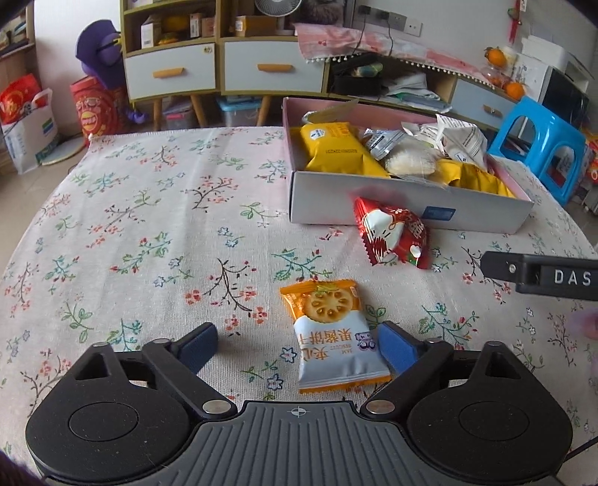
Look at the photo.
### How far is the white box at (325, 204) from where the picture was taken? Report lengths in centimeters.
roughly 20.3 centimetres

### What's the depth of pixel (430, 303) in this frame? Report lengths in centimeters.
roughly 17.5 centimetres

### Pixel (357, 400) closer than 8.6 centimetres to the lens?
nope

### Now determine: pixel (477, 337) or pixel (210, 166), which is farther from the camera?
pixel (210, 166)

